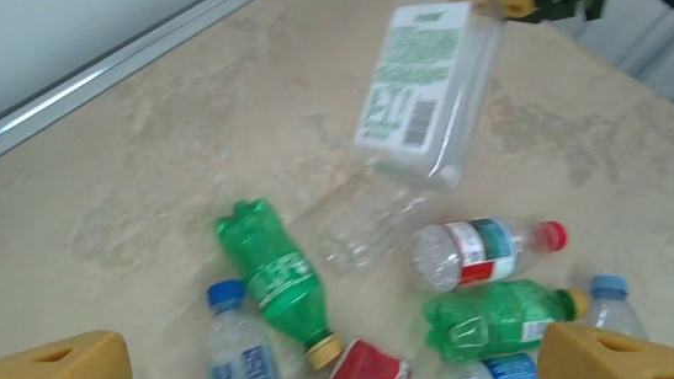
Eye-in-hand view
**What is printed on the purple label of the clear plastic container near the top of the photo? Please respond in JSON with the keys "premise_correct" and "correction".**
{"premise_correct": false, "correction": "The label on the clear plastic container is white with green print and a barcode, not purple."}

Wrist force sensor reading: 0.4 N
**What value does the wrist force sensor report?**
0.4 N

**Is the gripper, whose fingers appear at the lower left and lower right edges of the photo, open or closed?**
The gripper is open.

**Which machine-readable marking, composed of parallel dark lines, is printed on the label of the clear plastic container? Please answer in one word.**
Barcode

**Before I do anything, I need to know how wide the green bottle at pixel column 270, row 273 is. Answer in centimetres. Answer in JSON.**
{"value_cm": 5.8}

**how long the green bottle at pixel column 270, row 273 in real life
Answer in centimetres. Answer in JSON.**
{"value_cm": 14.2}

